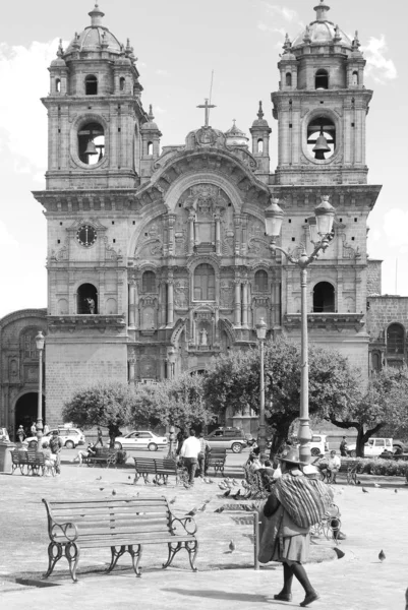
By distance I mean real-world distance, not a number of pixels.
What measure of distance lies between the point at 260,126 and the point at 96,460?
103 feet

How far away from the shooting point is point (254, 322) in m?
74.0

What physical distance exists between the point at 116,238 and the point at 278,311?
1043 cm

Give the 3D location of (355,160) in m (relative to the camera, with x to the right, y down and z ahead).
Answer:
(8.78, -8.40, 72.69)

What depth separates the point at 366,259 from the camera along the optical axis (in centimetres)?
7281

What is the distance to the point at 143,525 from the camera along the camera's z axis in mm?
17469

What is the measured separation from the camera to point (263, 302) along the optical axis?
244ft

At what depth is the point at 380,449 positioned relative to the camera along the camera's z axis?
6344 centimetres

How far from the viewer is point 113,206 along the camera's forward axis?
73.9 metres

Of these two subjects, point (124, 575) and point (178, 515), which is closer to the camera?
point (124, 575)

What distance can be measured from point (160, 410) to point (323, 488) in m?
45.2

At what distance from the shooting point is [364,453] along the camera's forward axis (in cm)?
6197

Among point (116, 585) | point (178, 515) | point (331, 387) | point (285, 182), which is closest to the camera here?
point (116, 585)

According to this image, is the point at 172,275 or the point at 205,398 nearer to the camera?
the point at 205,398

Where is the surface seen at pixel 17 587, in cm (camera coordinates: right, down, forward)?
(-236, 357, 1589)

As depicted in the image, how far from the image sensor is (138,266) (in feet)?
245

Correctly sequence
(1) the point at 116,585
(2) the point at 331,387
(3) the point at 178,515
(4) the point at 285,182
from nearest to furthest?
(1) the point at 116,585 → (3) the point at 178,515 → (2) the point at 331,387 → (4) the point at 285,182

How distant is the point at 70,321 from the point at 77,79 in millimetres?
14604

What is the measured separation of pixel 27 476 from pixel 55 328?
32281 mm

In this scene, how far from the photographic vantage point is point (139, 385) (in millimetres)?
67188

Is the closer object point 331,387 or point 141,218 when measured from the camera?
point 331,387

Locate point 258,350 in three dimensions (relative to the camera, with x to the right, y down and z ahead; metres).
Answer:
(2.40, 1.98, 54.81)

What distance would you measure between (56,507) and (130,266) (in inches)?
2236
